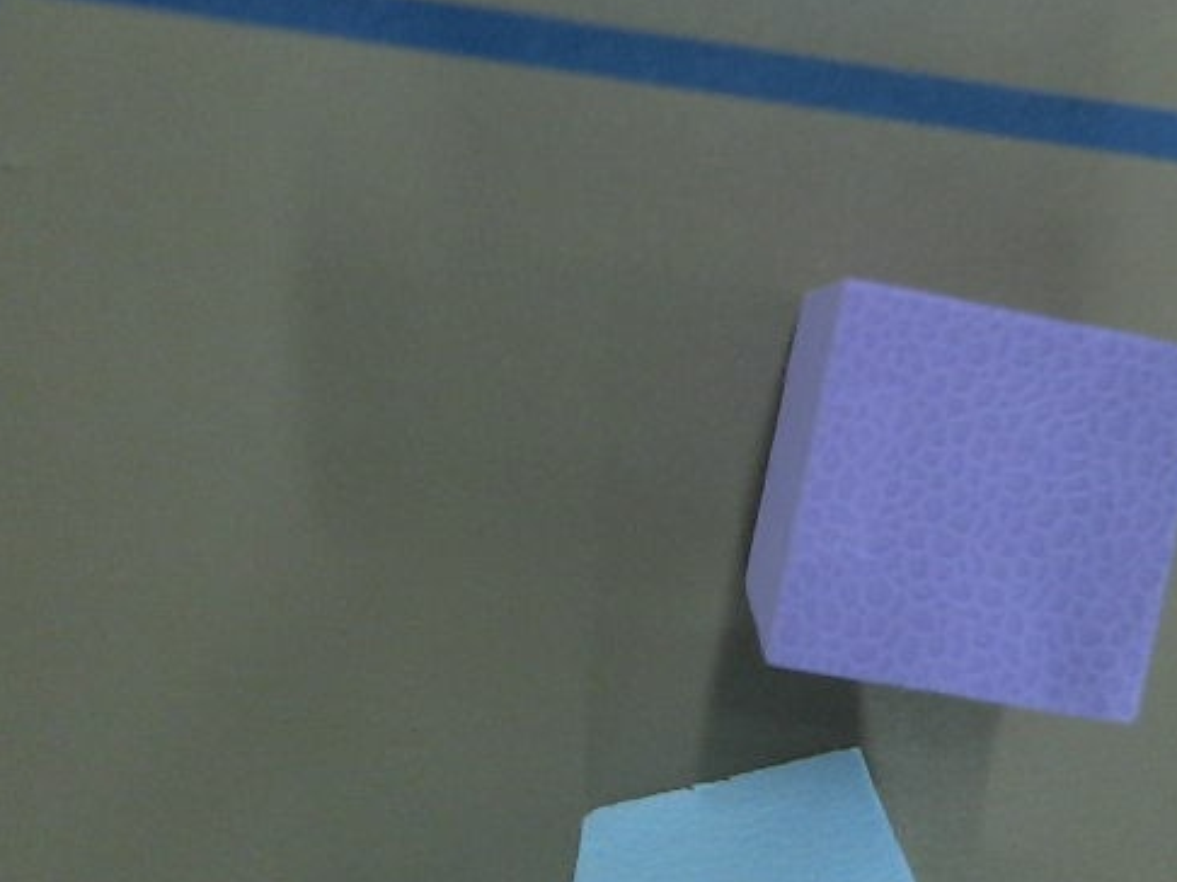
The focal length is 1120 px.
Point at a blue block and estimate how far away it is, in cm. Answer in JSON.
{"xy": [773, 866], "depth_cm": 19.5}
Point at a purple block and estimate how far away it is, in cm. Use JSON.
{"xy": [979, 473], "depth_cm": 17.3}
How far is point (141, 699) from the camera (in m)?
0.228
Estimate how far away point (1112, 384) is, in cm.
17.4
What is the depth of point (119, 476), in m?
0.225
